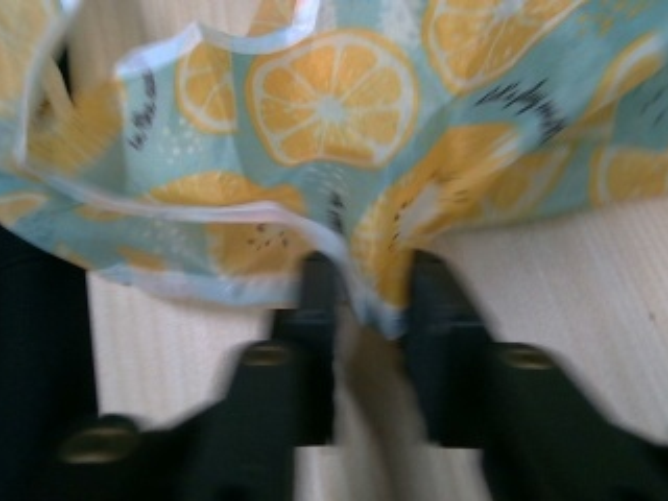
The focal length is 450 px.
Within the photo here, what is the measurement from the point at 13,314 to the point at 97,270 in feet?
0.322

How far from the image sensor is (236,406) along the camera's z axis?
6.1 centimetres

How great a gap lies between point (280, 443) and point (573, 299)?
9.7 cm

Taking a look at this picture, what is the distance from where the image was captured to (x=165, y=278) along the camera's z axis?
11.5 centimetres

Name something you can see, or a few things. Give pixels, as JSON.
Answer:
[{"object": "bag", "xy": [332, 103]}]

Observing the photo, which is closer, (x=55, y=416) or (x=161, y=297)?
(x=161, y=297)

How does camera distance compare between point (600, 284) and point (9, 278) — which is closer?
point (600, 284)

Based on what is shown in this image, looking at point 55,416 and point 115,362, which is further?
point 55,416

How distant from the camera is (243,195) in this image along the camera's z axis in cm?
11.0

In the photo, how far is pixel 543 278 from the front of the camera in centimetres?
10.9

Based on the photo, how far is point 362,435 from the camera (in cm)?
9.7

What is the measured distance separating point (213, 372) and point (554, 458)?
7.9 cm

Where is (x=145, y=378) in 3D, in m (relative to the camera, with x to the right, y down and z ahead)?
(-0.051, 0.035, 0.122)

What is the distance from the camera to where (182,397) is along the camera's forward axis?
10.7 centimetres

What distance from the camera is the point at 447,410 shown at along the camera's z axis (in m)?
0.077

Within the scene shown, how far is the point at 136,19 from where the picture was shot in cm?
16.6

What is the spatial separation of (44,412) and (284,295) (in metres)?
0.135

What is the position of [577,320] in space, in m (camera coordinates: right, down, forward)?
(0.063, 0.018, 0.119)
